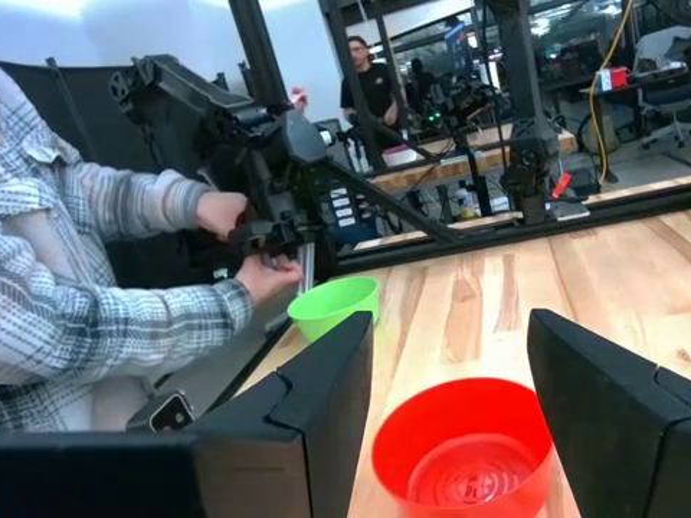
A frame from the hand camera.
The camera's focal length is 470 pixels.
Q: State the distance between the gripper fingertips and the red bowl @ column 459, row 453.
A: 0.270 m
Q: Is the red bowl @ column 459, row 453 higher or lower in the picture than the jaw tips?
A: lower
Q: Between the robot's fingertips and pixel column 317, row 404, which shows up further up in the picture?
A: the robot's fingertips
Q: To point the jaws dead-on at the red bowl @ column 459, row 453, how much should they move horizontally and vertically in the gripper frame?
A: right: 0.021 m, then down: 0.201 m
